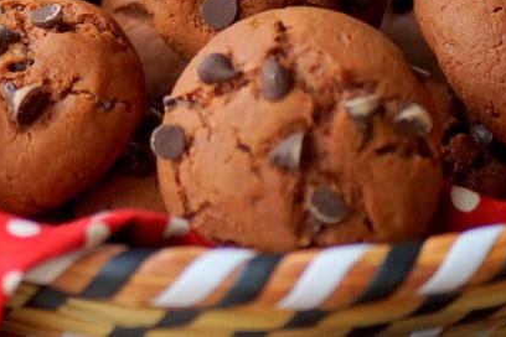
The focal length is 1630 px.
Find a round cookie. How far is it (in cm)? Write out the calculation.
Location: (300, 135)
Edges: (154, 130), (437, 145)
Size in the image = √((437 - 154)² + (145 - 130)²) = 283 px
Real size ≈ 6.5 cm
Distance from the camera = focal length · real size / size in the image = 1630 · 6.5 / 283 = 37.4 cm
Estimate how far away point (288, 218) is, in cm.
36.8
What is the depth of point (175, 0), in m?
0.43
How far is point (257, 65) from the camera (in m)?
0.38
